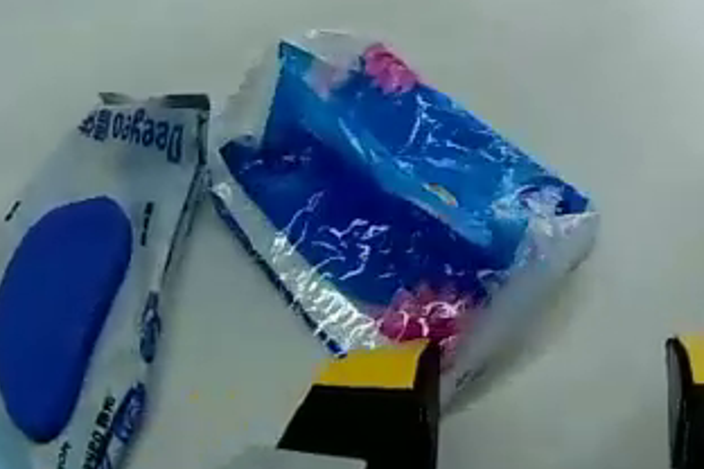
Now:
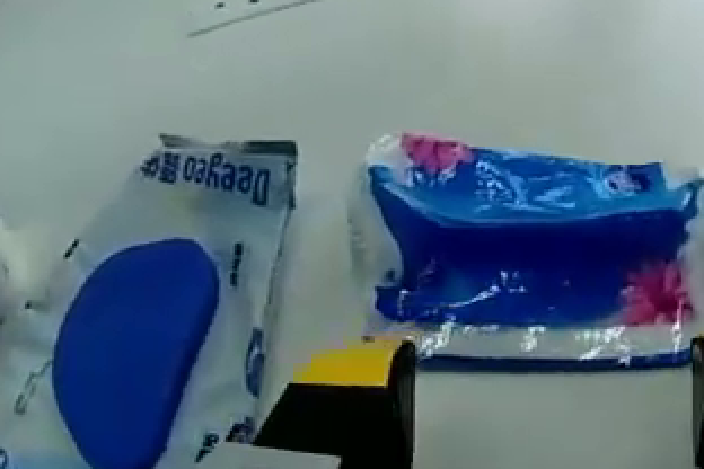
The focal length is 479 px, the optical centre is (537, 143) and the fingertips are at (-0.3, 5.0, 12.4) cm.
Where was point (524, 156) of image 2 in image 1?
[455, 108]
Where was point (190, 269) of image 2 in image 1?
[108, 227]
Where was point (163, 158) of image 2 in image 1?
[98, 116]
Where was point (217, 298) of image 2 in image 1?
[129, 257]
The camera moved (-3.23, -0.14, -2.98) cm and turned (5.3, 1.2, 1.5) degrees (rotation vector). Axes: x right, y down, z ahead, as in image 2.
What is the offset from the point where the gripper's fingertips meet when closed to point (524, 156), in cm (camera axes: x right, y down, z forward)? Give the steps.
In image 1: (455, 108)
Lens distortion: small
Without the rotation = (455, 108) rotated by (-5.3, -1.2, -1.5) degrees = (445, 155)
Parallax in x = 445 - 524 = -79 px
Pixels from centre = 445 - 537 = -92 px
Depth = (focal length * move right - pixels from centre * move ahead) / parallax = (479 * (-3.23) - (-92) * (-2.98)) / (-79) = (-1547.17 - 274.16) / (-79) = -1821.33 / (-79) = 23.1 cm
Right of the camera = (x - centre x) * depth / focal length = (524 - 537) * 23.1 / 479 = -0.6 cm
Down from the camera = (y - centre y) * depth / focal length = (156 - 143) * 23.1 / 479 = 0.6 cm
From the fingertips = (right, down, depth) - fingertips = (-0.6, 0.6, 23.1) - (-0.3, 5.0, 12.4) = (-0.3, -4.4, 10.7) cm
If I closed now, would that point be between the fingertips? no
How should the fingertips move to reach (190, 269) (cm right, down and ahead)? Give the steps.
In image 1: (108, 227)
Lens distortion: too large to triangulate
Depth by eye ≈ 15.5 cm
Right of the camera ≈ -14.4 cm
Down from the camera ≈ 5.2 cm
From the fingertips = (right, down, depth) - fingertips = (-14.4, 5.2, 15.5) - (-0.3, 5.0, 12.4) = (-14.1, 0.2, 3.1) cm
If I closed now, would that point be between the fingertips? no
